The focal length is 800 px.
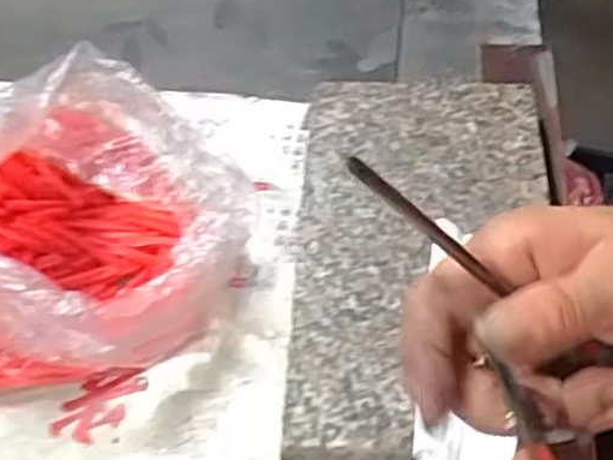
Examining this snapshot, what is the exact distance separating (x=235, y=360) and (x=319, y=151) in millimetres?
129

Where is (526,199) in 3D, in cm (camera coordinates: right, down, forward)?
(12.0, -1.6, 42.4)

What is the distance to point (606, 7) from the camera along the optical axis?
5.768ft

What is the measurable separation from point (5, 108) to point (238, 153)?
139 millimetres

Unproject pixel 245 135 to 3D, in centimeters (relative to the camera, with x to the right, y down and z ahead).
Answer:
(-3.4, -5.6, 50.0)

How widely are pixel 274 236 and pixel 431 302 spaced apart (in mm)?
207

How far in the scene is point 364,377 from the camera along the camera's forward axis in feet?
1.173

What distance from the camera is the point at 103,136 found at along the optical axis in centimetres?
44.2

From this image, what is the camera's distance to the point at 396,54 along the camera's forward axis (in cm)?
54.6

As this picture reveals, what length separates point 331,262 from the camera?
0.403 m

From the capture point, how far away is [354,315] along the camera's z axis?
382mm

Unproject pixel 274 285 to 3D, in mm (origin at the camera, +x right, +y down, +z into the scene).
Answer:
(-15, 30, 428)

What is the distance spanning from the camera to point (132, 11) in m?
0.593

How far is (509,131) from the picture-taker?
0.454 meters

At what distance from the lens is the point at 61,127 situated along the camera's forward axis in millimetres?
448

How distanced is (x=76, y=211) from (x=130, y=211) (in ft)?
0.089

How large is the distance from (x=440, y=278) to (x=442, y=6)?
377 millimetres
